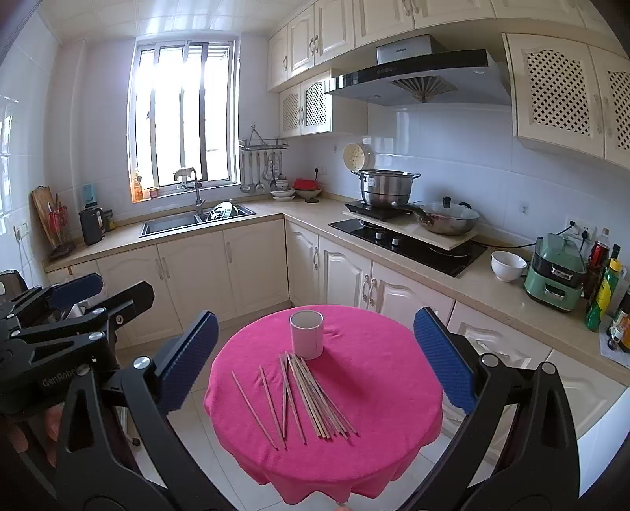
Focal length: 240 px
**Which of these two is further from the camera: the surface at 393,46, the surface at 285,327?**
The surface at 393,46

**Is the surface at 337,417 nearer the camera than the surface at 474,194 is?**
Yep

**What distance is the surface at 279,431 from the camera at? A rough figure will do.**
14 in

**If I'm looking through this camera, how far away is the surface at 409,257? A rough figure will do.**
37 in

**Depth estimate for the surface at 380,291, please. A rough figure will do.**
39 in

